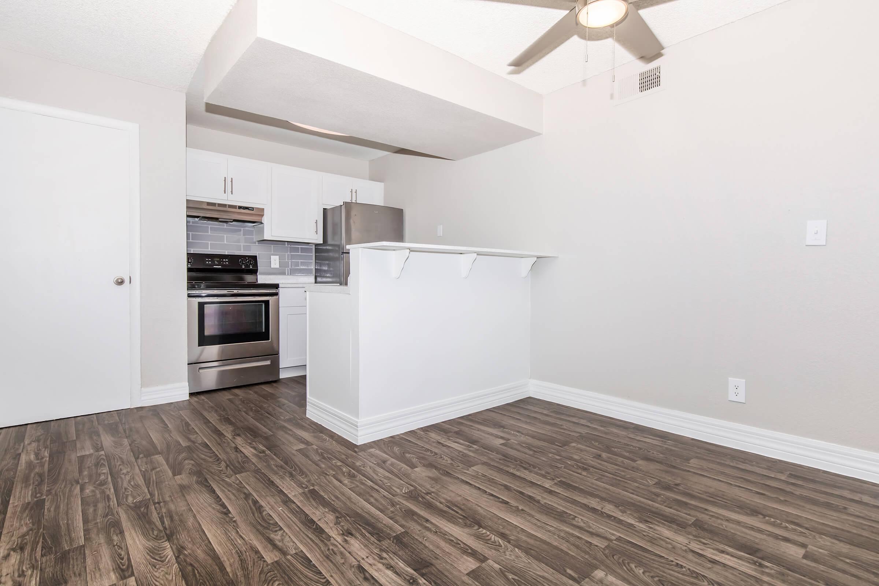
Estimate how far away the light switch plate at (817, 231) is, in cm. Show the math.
Edge pixels: (816, 220), (816, 246)
Actual size ≈ 13.3 cm
Size in the image = 246 - 220 = 26 px
Focal length ≈ 440 px
Depth = focal length * actual size / size in the image = 440 * 13.3 / 26 = 225.1 cm
